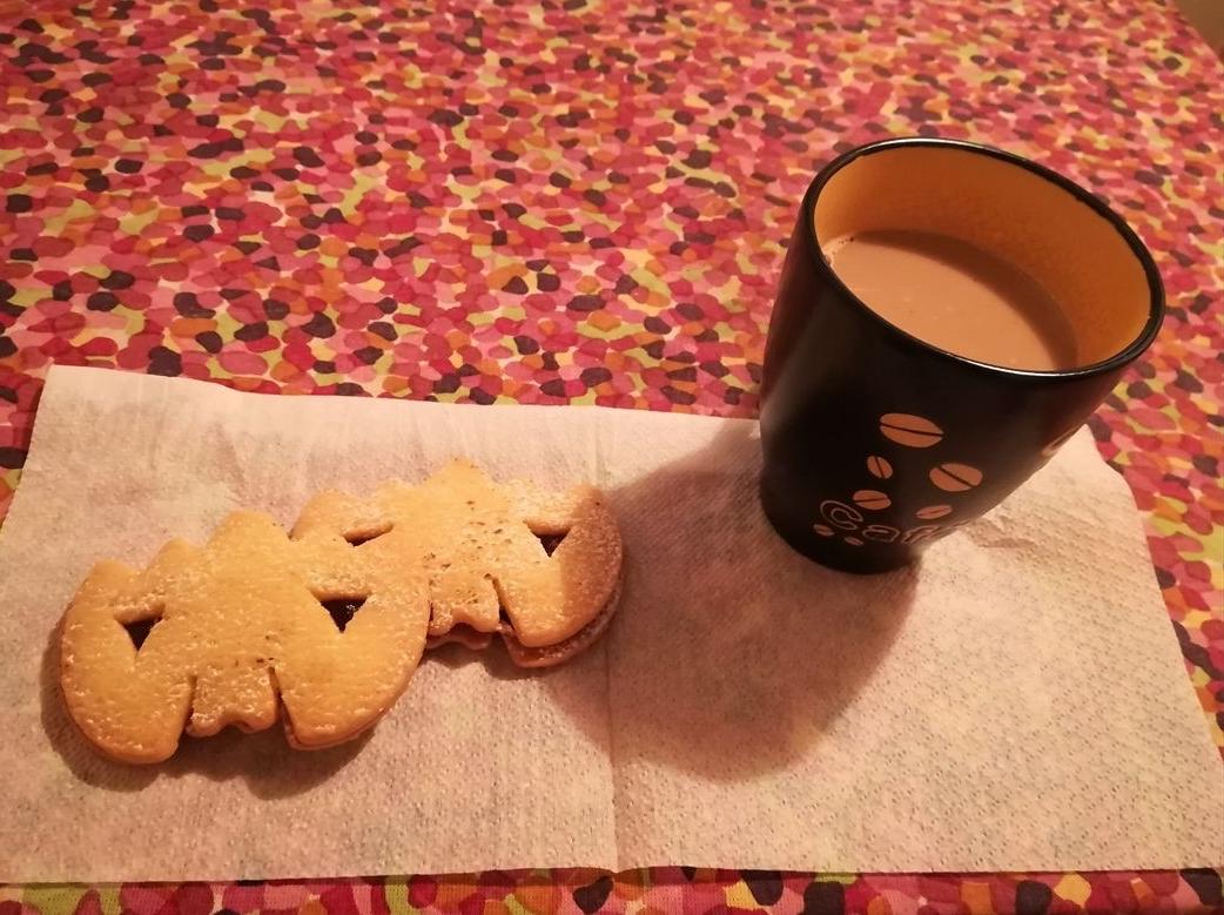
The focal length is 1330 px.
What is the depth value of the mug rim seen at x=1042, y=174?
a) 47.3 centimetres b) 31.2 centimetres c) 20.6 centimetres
b
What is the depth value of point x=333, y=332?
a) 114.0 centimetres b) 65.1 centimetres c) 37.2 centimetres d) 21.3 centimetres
c
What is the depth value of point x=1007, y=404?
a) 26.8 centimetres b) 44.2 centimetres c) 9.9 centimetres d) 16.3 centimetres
a
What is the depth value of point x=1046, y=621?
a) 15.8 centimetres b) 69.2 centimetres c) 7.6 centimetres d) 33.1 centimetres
d
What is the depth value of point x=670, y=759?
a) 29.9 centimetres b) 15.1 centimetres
a
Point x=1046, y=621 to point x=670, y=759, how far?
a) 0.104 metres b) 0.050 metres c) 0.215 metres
a
